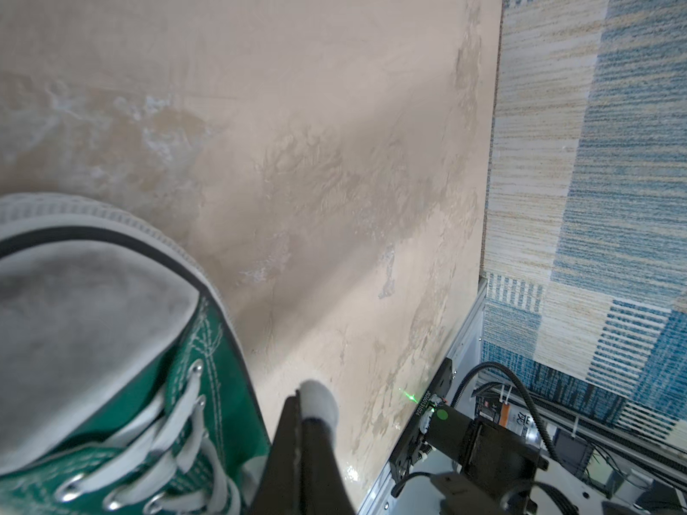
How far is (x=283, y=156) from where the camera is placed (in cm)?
16.4

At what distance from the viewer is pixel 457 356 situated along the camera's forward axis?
0.599m

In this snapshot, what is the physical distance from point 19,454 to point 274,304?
0.415ft

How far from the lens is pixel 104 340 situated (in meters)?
0.076

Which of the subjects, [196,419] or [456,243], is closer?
[196,419]

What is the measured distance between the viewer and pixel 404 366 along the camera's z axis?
39.3 centimetres

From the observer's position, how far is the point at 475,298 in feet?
2.034

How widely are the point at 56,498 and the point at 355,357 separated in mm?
230

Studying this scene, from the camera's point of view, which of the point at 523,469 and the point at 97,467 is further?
the point at 523,469

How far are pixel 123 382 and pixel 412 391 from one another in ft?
1.359

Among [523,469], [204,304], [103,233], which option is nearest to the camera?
[103,233]

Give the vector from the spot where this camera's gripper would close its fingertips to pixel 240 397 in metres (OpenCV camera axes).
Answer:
(-0.038, 0.018, 0.046)

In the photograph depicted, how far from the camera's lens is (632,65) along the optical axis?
1.329ft

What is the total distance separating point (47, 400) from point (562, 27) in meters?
0.600

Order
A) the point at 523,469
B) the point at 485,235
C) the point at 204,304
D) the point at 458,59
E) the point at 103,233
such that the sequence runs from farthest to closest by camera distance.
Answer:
the point at 485,235, the point at 523,469, the point at 458,59, the point at 204,304, the point at 103,233

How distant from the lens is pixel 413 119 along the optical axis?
0.274 meters

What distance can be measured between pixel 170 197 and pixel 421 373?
1.405ft

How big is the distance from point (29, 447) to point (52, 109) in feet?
0.317

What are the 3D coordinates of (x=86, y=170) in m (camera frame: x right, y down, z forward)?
(-0.095, -0.030, 0.093)

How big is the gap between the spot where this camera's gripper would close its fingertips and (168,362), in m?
0.050

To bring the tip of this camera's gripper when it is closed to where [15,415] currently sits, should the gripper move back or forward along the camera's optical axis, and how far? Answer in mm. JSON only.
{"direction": "back", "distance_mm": 31}

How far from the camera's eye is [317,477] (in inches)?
2.50

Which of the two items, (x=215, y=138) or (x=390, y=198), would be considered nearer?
(x=215, y=138)

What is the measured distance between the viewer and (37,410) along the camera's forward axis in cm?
6.6

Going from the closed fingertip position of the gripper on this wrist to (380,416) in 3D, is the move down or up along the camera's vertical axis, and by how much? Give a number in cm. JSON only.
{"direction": "down", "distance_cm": 13.2}

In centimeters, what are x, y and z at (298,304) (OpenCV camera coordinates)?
(-3.4, 3.1, 20.3)

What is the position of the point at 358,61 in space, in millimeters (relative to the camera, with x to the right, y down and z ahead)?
(9, -127, 199)
